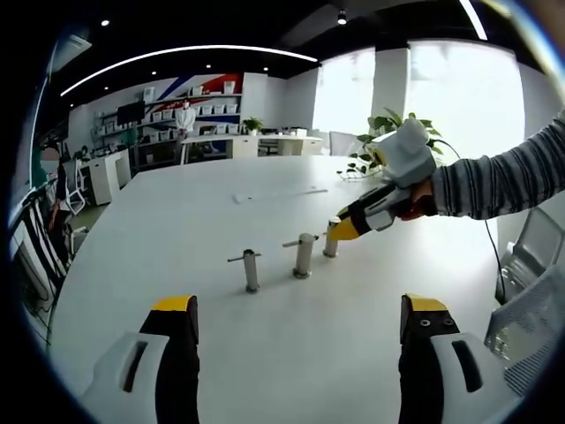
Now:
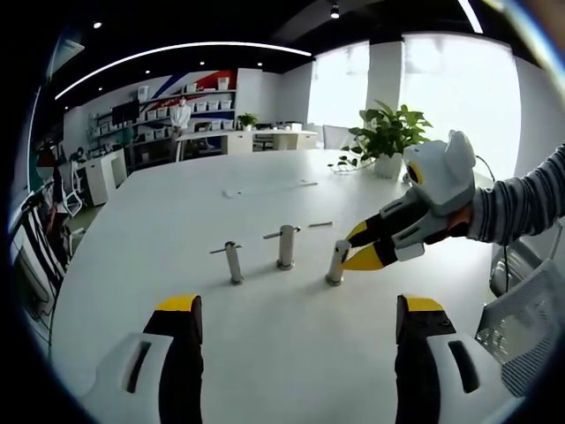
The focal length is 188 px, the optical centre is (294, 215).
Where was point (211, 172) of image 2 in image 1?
[219, 176]
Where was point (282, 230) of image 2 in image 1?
[302, 239]
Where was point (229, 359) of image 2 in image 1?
[249, 370]
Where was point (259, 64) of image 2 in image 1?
[265, 68]
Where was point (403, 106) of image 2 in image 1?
[411, 114]
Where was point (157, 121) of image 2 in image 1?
[162, 123]
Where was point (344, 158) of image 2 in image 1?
[353, 165]
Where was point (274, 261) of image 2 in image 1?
[290, 269]
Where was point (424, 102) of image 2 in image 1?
[431, 109]
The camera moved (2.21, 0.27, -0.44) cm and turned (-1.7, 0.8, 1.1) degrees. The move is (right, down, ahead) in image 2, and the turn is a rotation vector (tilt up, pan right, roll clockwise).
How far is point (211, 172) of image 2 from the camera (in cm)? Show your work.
Match in image 1: (219, 176)
Lens distortion: too large to triangulate
Depth by eye ≈ 66.4 cm
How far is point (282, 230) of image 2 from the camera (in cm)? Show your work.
Match in image 1: (302, 239)
Lens distortion: small
Without the rotation = (302, 239) rotated by (1.7, -0.8, -1.1) degrees = (300, 233)
Parallax in x = 300 − 282 = 18 px
Pixels from centre = 300 − 294 = 6 px
Depth = (focal length × move right − pixels from centre × move ahead) / parallax = (188 × 2.21 − 6 × (-0.44)) / 18 = (415.48 − (-2.64)) / 18 = 418.12 / 18 = 23.2 cm
